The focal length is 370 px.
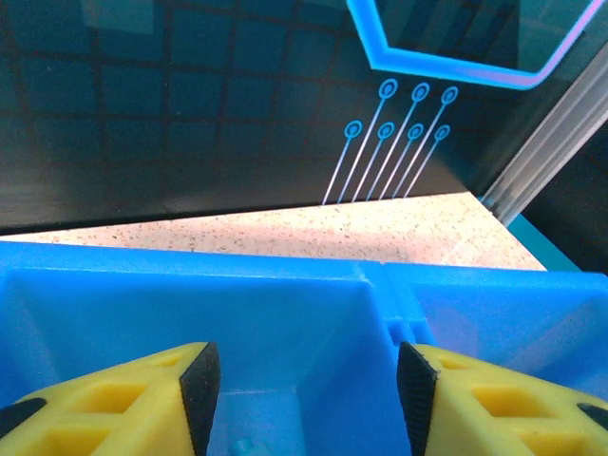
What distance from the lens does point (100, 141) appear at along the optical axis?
0.24 meters

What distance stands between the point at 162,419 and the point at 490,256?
40.1cm

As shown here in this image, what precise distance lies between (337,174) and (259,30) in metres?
0.16

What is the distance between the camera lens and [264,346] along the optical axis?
7.17 inches

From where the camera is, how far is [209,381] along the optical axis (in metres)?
0.09

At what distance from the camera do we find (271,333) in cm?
17.5

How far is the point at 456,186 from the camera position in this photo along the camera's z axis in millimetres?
463

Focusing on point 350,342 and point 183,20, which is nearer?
point 350,342

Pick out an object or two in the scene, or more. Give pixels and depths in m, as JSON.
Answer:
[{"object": "divider", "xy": [389, 304], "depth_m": 0.154}]

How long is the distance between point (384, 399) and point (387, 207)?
28.9cm

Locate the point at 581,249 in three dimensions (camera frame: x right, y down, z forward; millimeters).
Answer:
(336, 27, 443)

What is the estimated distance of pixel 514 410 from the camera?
0.226ft

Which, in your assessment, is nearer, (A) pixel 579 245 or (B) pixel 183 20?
(B) pixel 183 20

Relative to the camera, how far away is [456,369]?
74 mm

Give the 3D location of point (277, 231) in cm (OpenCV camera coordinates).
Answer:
(-2.3, 0.3, 33.2)

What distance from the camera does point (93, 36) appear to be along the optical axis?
0.651 ft

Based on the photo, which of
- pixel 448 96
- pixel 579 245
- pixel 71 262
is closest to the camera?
pixel 71 262

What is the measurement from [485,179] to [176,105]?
1.308 feet
